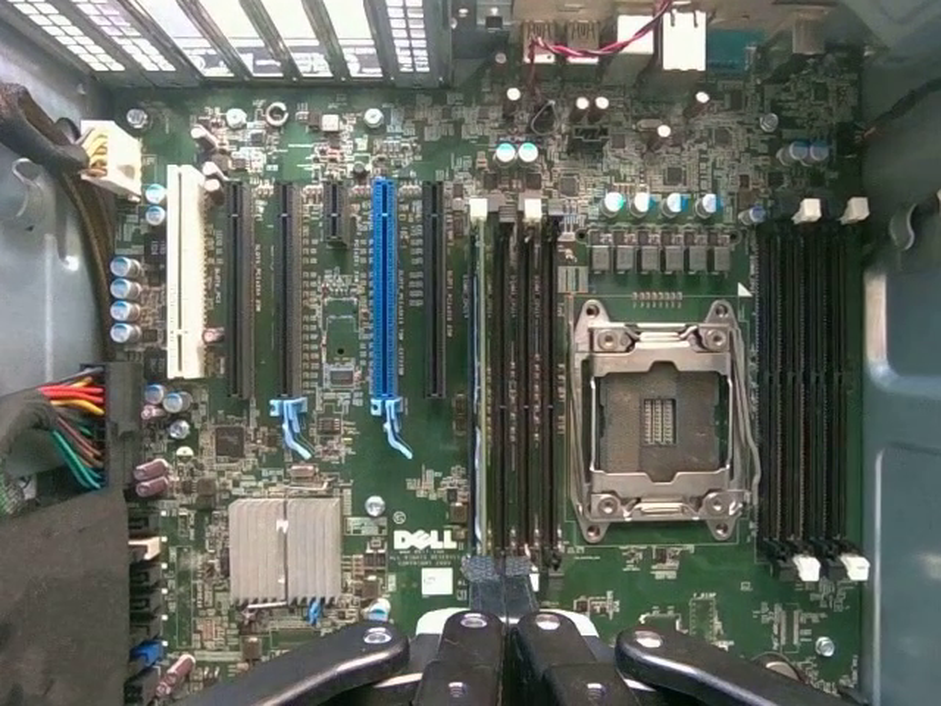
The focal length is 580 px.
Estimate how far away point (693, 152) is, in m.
0.253
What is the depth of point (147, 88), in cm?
24.8
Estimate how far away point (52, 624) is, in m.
0.182
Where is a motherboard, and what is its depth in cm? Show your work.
Location: (505, 319)
Endpoints: (146, 374), (858, 371)
Apparent size = sqrt((858 - 146)^2 + (374 - 371)^2) = 712 px
Actual size: about 30.9 cm
Depth = focal length * actual size / apparent size = 580 * 30.9 / 712 = 25.2 cm
